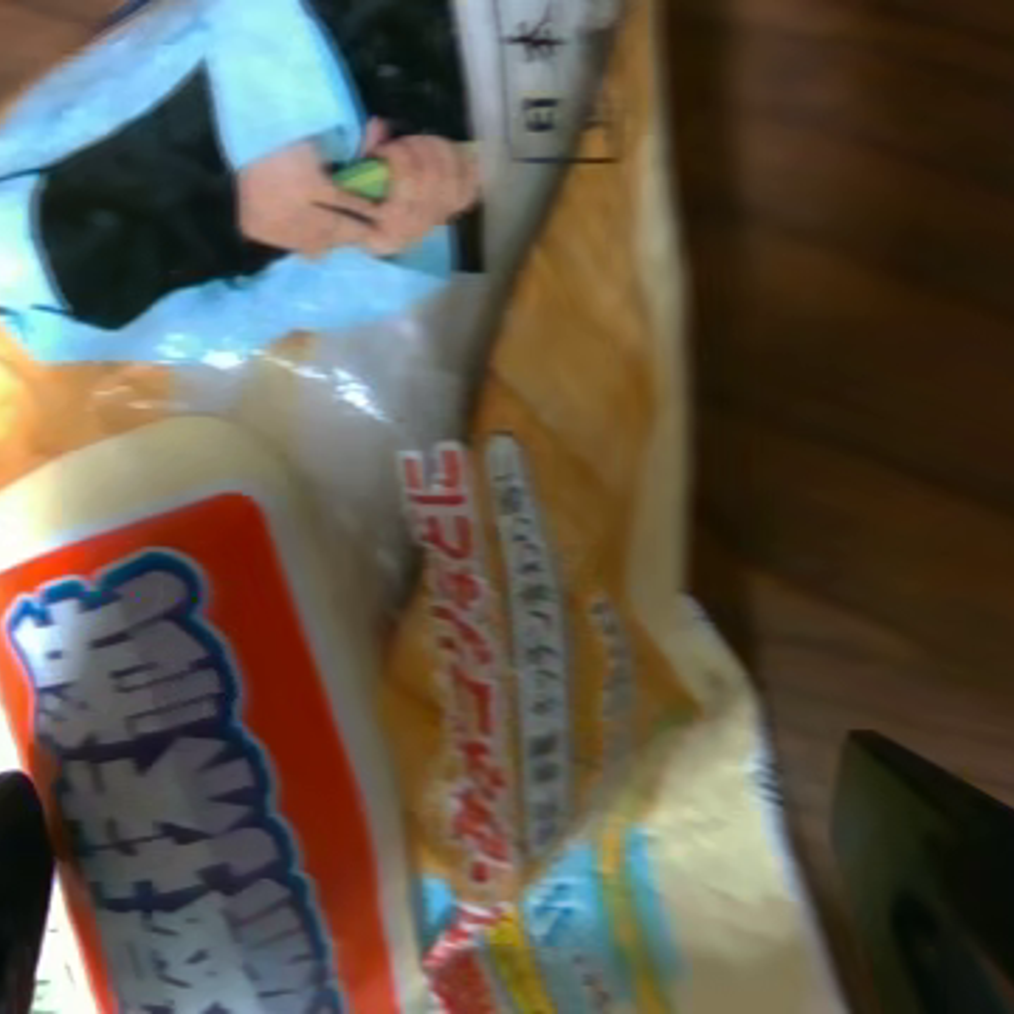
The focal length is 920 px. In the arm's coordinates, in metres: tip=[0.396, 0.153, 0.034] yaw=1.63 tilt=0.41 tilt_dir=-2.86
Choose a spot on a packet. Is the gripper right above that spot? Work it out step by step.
Packet: at (218, 342)
Going straight down, the gripper lands at: (412, 838)
Offset right in the picture ≈ -0.015 m
Offset up in the picture ≈ 0.049 m
Picture right, in the arm's axes = (cos(yaw), sin(yaw)) = (cos(1.63), sin(1.63)) = (-0.059, 0.998)
Picture up, in the arm's axes = (-sin(yaw), cos(yaw)) = (-0.998, -0.059)
Move = offset right · picture right + offset up · picture up = -0.015 · (-0.059, 0.998) + 0.049 · (-0.998, -0.059) = (-0.048, -0.018) m
Goal = tip + move = (0.396, 0.153) + (-0.048, -0.018) = (0.348, 0.135) m
Distance to move = √((-0.048)² + (-0.018)²) = 0.051 m
Lined up (within 0.02 m)? 0.051 ≥ 0.02, so no
